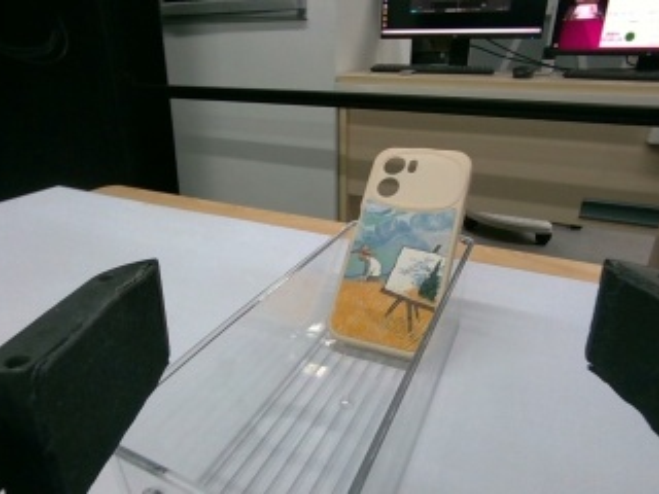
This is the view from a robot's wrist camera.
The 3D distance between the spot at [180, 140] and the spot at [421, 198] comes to 69.4 inches.
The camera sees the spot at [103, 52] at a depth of 58.1 inches.
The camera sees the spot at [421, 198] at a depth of 13.7 inches.
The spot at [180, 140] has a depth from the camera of 75.2 inches.
